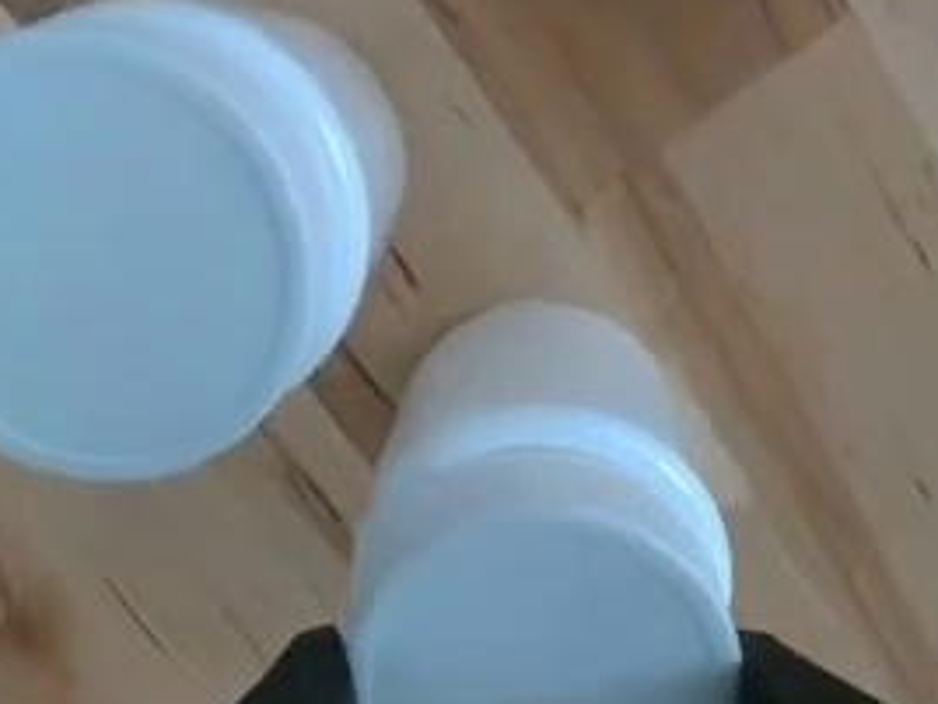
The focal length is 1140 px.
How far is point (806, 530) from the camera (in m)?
0.170
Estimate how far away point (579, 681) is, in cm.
10.0
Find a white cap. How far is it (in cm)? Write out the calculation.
Position in the image: (124, 222)
Edge pixels: (49, 23), (196, 465)
Size in the image = √((196 − 49)² + (465 − 23)²) = 466 px
Real size ≈ 3.5 cm
Distance = focal length × real size / size in the image = 1140 × 3.5 / 466 = 8.6 cm
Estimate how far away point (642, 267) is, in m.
0.156
